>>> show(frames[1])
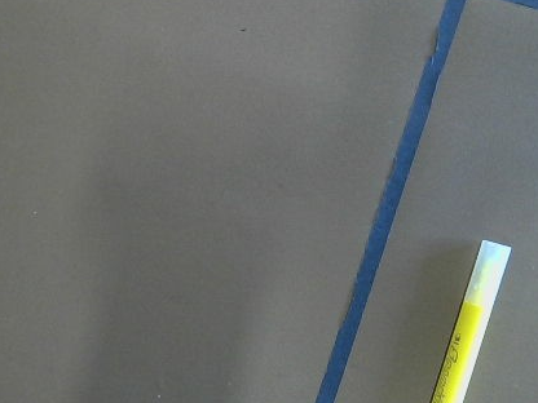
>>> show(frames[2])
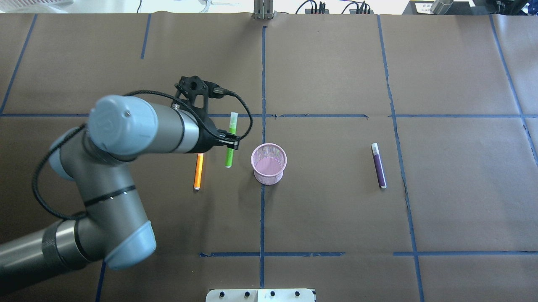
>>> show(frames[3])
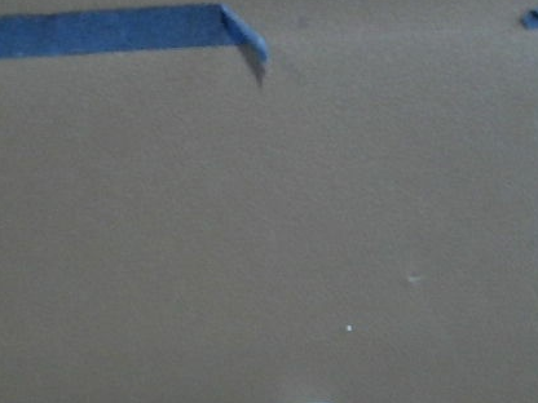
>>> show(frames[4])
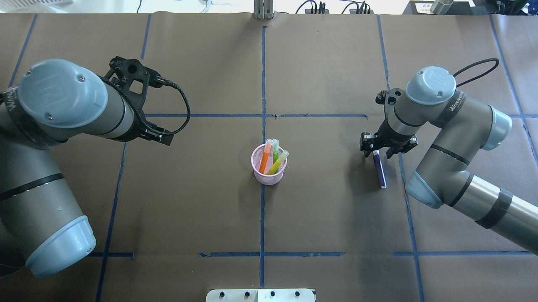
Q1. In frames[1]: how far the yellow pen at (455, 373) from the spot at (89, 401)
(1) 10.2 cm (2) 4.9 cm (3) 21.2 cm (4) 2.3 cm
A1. 3

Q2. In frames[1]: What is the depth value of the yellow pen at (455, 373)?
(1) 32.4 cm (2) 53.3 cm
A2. 1

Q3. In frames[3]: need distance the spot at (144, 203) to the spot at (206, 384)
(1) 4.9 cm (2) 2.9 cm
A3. 1

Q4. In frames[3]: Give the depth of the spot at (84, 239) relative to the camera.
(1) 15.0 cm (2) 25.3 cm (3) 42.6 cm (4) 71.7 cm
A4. 1

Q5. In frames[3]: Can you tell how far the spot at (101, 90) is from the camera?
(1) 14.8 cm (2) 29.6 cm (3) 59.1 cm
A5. 1

